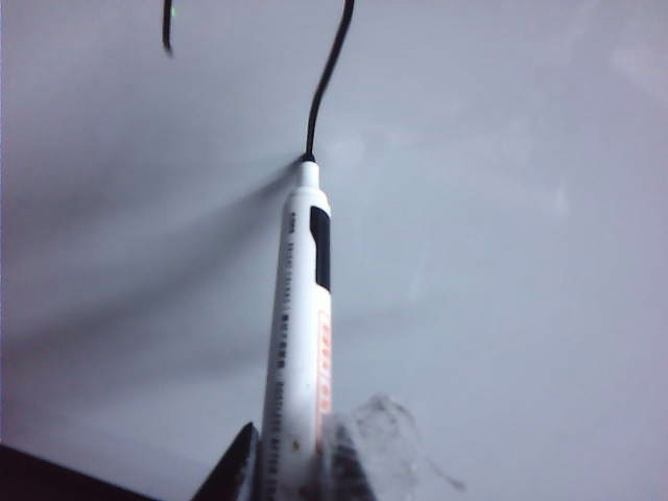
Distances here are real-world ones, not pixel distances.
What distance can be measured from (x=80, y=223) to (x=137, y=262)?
0.103 ft

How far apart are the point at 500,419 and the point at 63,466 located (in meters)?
0.317

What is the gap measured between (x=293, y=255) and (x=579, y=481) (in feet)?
0.651

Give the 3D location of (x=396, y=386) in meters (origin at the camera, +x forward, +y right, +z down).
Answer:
(0.229, 0.027, 0.066)

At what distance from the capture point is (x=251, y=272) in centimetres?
21.3

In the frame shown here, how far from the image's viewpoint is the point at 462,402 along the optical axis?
0.224 meters

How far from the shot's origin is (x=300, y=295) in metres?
0.122

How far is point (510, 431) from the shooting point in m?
0.225

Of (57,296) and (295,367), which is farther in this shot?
(57,296)

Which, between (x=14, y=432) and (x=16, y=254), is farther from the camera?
(x=14, y=432)

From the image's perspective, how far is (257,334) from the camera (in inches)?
8.95

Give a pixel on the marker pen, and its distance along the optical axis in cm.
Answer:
[304,325], 11.6 cm

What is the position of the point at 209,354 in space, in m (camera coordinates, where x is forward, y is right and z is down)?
(0.241, -0.066, 0.053)

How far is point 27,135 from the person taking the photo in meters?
0.209

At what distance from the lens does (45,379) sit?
29.1 cm

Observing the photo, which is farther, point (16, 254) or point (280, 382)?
point (16, 254)

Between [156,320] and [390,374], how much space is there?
0.119 meters

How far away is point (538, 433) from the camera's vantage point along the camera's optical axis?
0.223m
